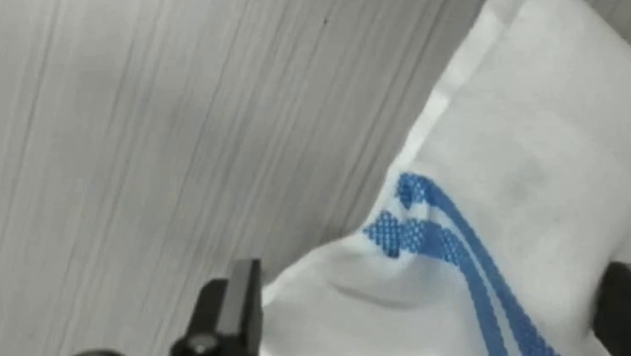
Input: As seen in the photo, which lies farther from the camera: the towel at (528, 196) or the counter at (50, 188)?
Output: The counter
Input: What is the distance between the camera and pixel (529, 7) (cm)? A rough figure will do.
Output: About 17 cm
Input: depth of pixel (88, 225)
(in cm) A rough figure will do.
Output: About 21 cm
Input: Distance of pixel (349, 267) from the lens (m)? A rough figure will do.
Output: About 0.20 m
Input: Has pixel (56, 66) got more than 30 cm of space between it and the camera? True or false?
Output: False
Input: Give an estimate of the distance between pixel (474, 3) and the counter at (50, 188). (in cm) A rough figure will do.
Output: About 15 cm
